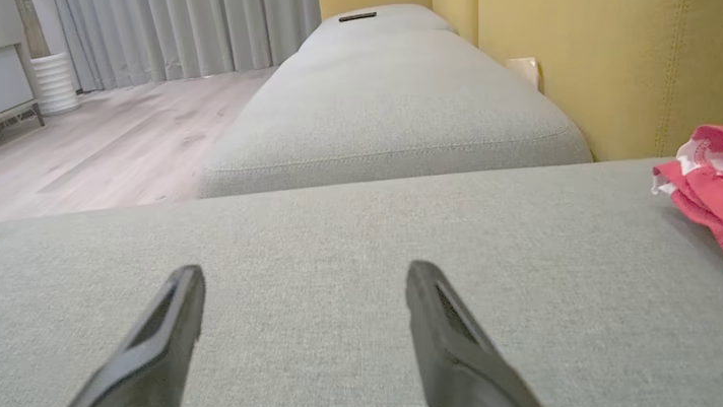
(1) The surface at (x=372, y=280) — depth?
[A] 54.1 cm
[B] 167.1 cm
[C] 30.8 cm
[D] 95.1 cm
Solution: [C]
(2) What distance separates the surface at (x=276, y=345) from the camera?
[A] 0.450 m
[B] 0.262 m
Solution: [B]
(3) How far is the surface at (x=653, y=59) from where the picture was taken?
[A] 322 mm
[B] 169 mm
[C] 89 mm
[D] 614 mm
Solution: [D]
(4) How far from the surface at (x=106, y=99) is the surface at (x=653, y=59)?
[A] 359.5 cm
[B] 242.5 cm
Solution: [A]
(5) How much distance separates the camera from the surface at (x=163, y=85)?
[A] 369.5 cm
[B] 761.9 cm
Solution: [A]
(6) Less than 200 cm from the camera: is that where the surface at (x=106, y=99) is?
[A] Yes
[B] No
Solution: [B]
